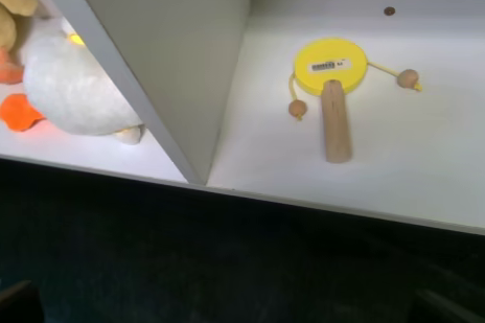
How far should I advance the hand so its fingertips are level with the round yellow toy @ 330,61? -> 194 mm.
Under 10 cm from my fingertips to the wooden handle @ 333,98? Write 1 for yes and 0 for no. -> 0
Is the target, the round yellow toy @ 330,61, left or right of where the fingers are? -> Right.
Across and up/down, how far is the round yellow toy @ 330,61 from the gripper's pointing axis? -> 89 mm to the right and 36 mm up.
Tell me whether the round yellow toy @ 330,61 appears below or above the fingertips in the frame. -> Above.
